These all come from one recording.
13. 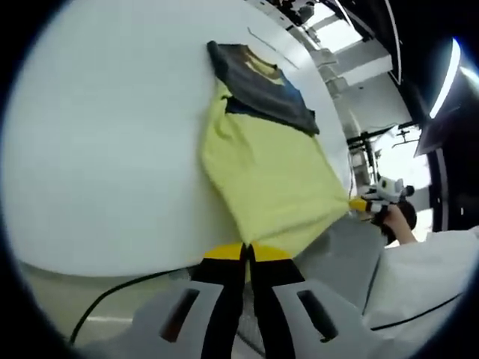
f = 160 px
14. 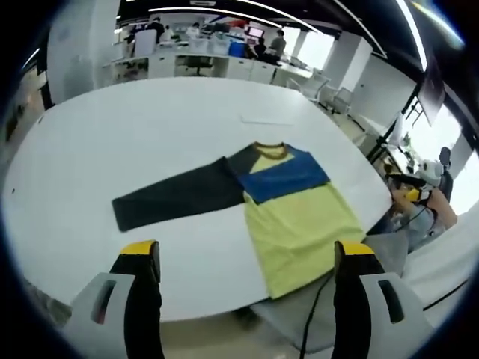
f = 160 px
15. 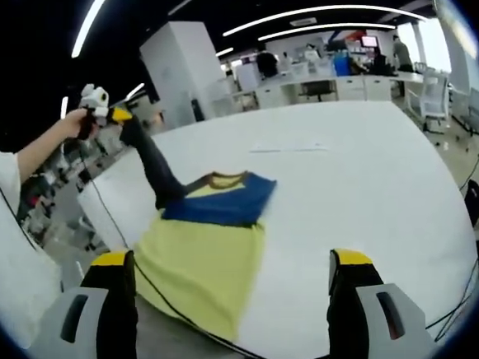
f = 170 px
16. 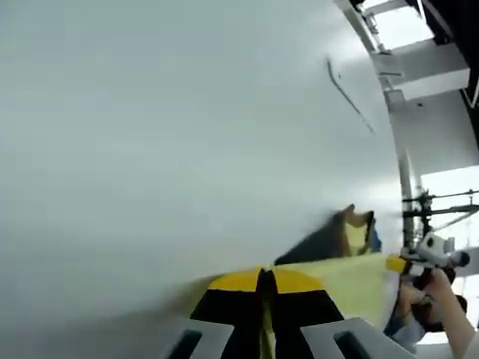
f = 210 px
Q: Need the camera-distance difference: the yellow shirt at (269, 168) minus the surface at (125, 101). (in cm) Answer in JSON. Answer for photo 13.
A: {"answer_cm": 9.9}
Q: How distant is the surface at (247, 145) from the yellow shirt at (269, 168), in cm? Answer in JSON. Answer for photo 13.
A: {"answer_cm": 4.6}
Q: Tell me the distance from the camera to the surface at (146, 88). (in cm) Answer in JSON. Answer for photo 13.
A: {"answer_cm": 14.4}
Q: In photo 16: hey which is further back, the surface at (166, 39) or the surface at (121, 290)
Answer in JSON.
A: {"answer": "surface at (166, 39)"}
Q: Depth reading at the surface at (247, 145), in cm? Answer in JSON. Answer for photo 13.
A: {"answer_cm": 21.2}
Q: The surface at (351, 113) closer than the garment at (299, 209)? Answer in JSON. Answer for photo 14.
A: {"answer": false}
